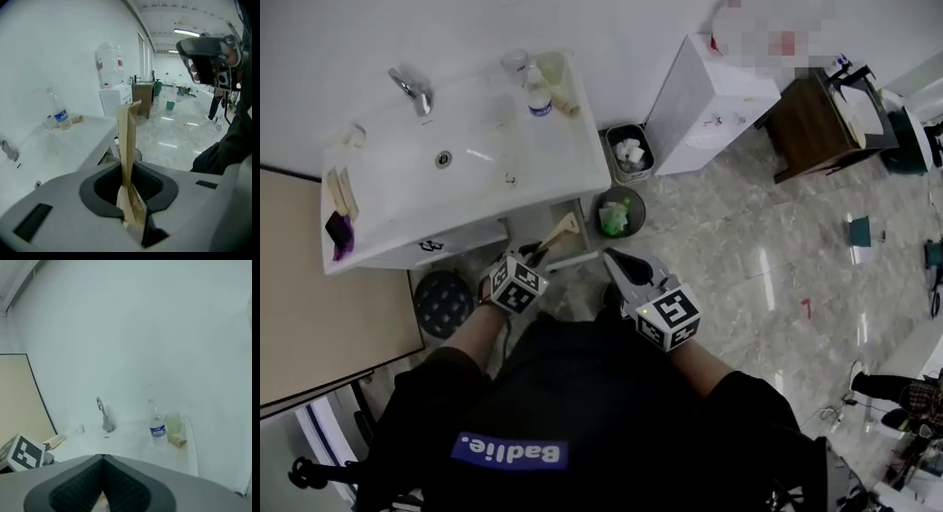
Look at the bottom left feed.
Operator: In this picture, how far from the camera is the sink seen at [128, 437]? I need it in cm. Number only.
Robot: 72.4
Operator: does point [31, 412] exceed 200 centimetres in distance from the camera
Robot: no
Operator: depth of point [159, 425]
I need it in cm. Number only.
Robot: 48.9
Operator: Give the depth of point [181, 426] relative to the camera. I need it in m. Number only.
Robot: 0.622
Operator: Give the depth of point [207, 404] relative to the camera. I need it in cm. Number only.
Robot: 64.8
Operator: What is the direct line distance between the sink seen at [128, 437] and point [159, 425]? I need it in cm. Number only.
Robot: 30.7
